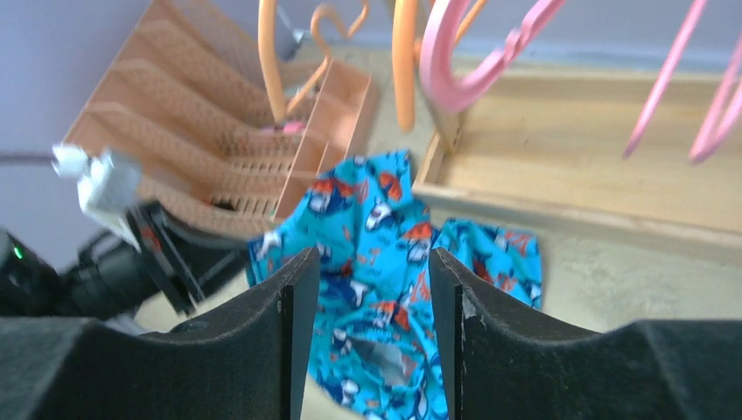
Q: distance left right from fingers to the pink hook located at (x=454, y=94)? [cm] A rough figure will do. Number only. Positive means right.
A: +4
Q: How much more forward travel do the fingers need to be level with the pink hook located at (x=454, y=94)? [cm] A rough figure will do. Number only.
A: 9
